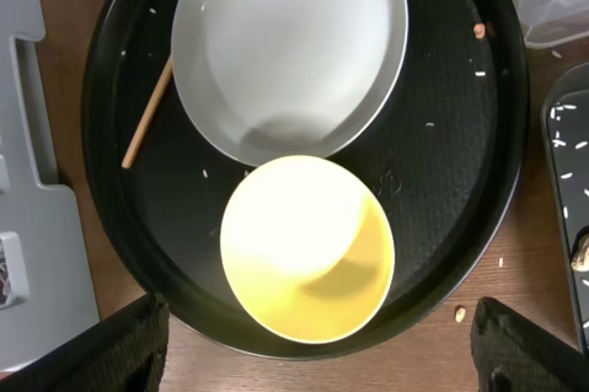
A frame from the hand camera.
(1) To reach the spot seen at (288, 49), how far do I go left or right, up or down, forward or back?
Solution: 2.4 centimeters to the left, 2.8 centimeters up and 24.0 centimeters forward.
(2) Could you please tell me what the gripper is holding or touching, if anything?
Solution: The gripper does not appear to be holding anything.
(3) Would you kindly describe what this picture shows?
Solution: A white bowl, a yellow bowl and a thin brown stick sit on a round black tray on a wooden surface, with a grey plastic object to the left, another black tray to the right, and small white grains scattered about.
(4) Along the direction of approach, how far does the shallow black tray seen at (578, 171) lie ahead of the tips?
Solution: 14.3 centimeters or so.
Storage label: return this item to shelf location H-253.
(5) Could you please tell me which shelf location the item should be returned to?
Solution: H-253
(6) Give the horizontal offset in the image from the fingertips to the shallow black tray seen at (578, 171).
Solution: 15.4 centimeters to the right to line up with the shallow black tray seen at (578, 171).
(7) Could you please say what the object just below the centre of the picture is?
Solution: It is a round yellow bowl.
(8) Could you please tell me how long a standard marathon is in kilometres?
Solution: About 42.2 kilometres
